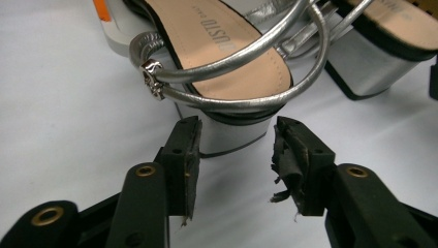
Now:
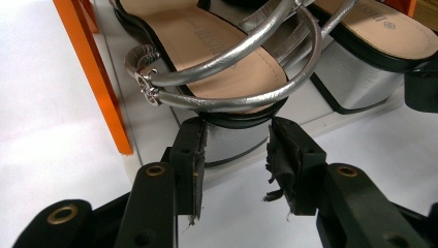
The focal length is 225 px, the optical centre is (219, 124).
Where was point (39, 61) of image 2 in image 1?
out of view
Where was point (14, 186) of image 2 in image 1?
[10, 45]
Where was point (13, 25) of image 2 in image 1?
out of view
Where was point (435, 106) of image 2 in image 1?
moved
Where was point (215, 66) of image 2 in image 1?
moved
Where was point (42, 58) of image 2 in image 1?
out of view
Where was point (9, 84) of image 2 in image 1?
out of view
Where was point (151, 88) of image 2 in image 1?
moved
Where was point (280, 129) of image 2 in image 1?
on the gripper
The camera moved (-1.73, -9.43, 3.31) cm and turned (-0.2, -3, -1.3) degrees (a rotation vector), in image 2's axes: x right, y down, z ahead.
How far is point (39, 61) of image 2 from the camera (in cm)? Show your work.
Same point in image 1: out of view, so can't triangulate
Depth by eye ≈ 17.1 cm
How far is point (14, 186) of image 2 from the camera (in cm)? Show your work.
Same point in image 1: (10, 45)
Lens distortion: small
With the camera's turn undone = (10, 45) rotated by (0.2, 3, 1.3) degrees = (32, 43)
Disparity in y = 43 - 186 = -143 px
Pixels from centre = 43 - 124 = -81 px
Depth = (focal length · move down - pixels from centre · move ahead) / disparity = (225 · (-9.43) - (-81) · 3.31) / (-143) = (-2121.75 - (-268.11)) / (-143) = -1853.64 / (-143) = 13.0 cm
